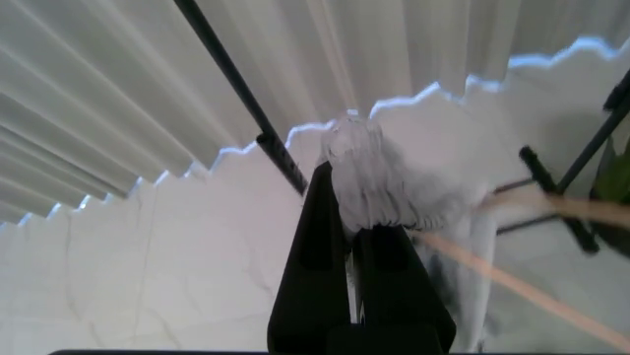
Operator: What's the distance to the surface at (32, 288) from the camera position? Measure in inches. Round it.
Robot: 61 inches
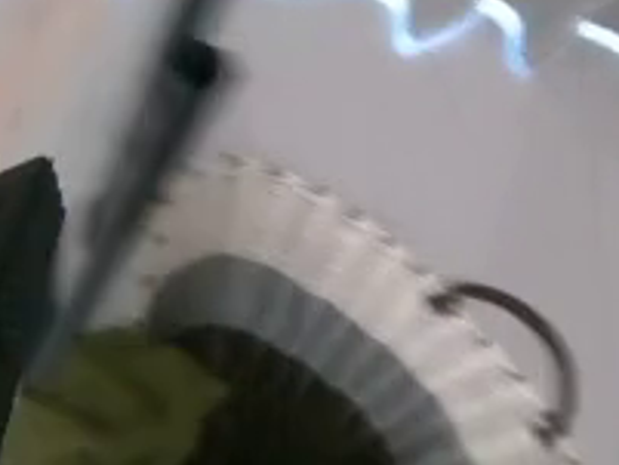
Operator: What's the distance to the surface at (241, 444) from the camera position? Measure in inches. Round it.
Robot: 45 inches
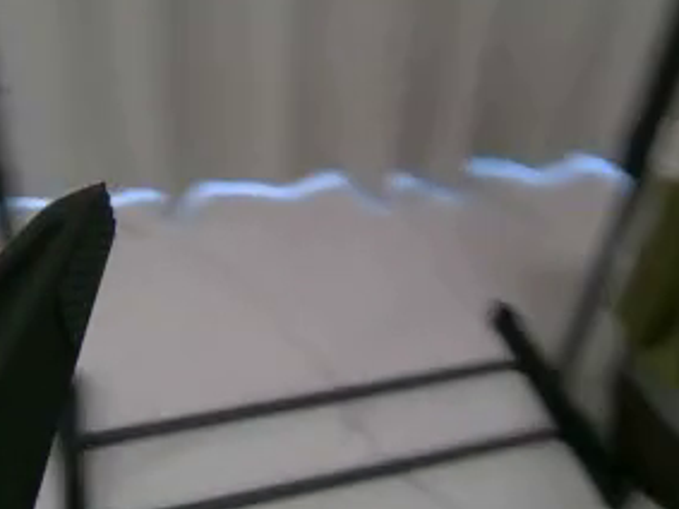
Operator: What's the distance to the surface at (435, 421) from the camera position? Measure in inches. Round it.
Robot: 47 inches
